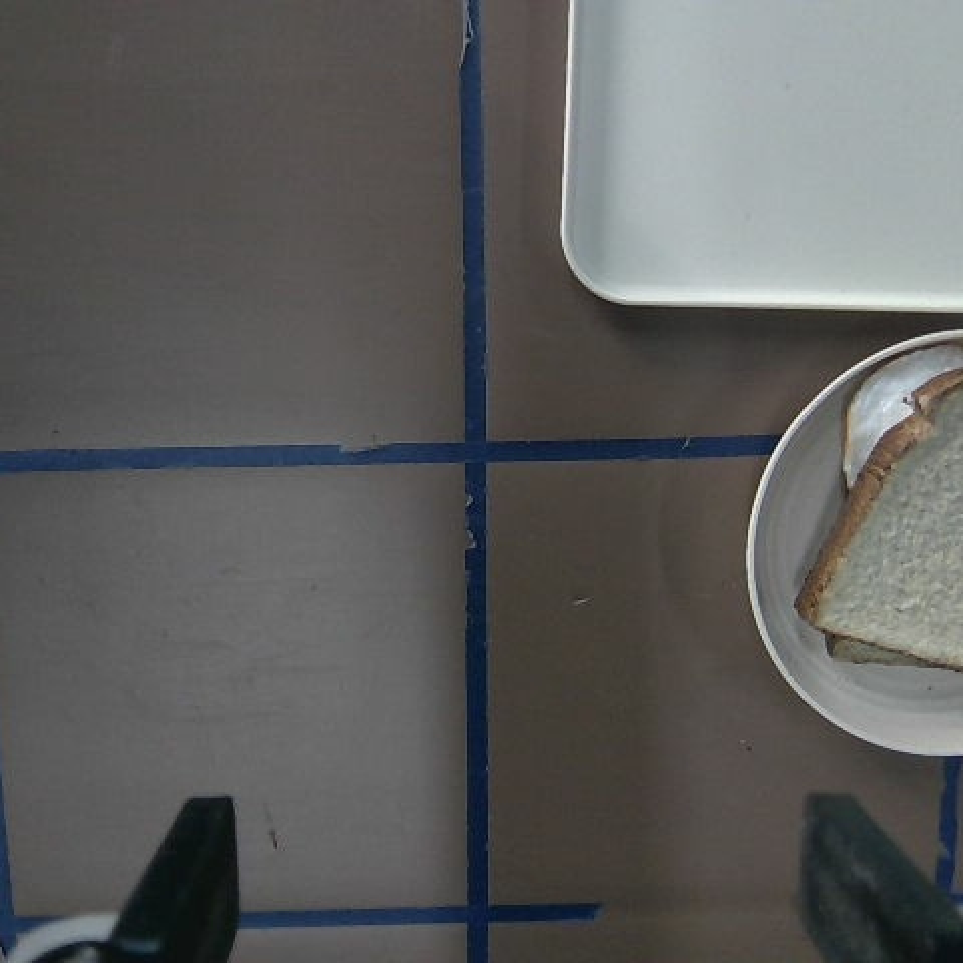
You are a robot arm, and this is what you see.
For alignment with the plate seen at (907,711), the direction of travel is right.
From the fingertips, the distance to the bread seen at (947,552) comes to 13 inches.
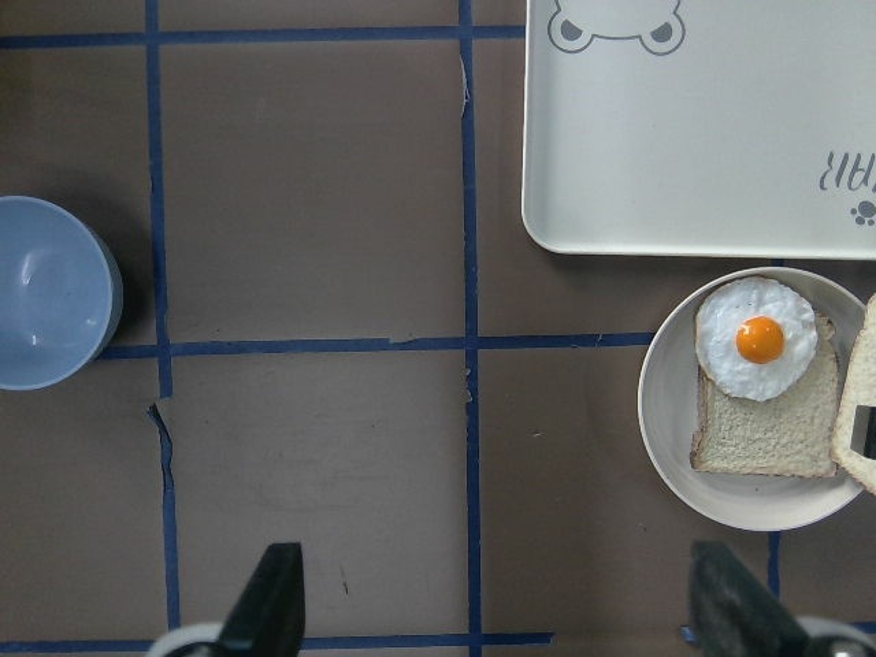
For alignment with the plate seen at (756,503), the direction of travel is right.
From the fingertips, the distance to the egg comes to 15 inches.
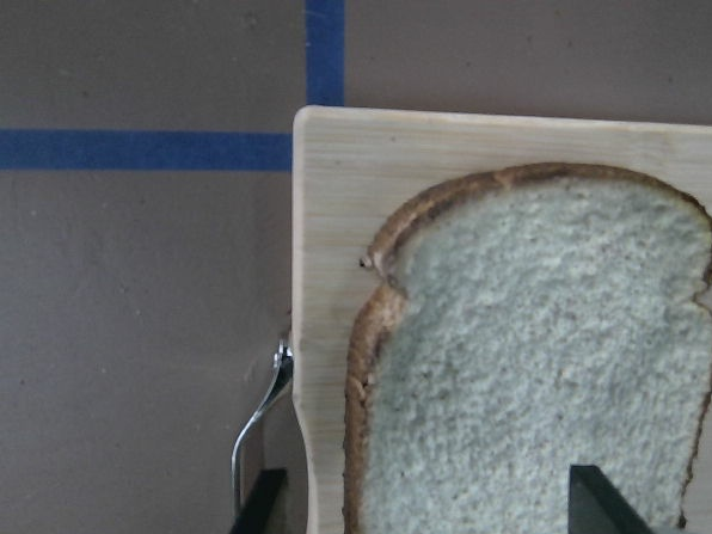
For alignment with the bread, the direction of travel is right.
